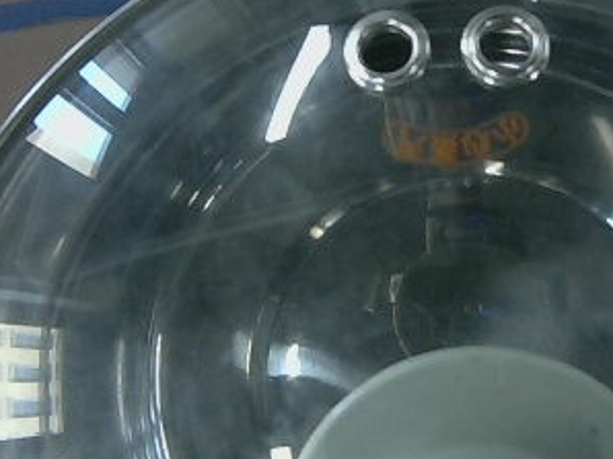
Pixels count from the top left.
From where this photo was taken, how far away is the spot at (161, 223)?
The spot at (161, 223) sits 26 cm from the camera.
Estimate the true distance between the spot at (332, 326) and the spot at (161, 223).
From the spot at (332, 326) to the spot at (161, 223) it is 6 cm.
What distance separates the spot at (513, 243) from the camera?
The distance between the lens and the spot at (513, 243) is 27 cm.
Give me the depth of the spot at (342, 280).
The depth of the spot at (342, 280) is 28 cm.
In this picture, how far from the camera is the spot at (332, 326)?
From the look of it, the spot at (332, 326) is 28 cm from the camera.
how far between the spot at (387, 268) and the spot at (560, 400)
The direct distance between the spot at (387, 268) and the spot at (560, 400) works out to 12 cm.
Checking: how far is the spot at (422, 334) from my camera right now?
The camera sees the spot at (422, 334) at a depth of 28 cm.
I want to know how far the spot at (560, 400) is from the camera.
The distance from the camera to the spot at (560, 400) is 16 cm.
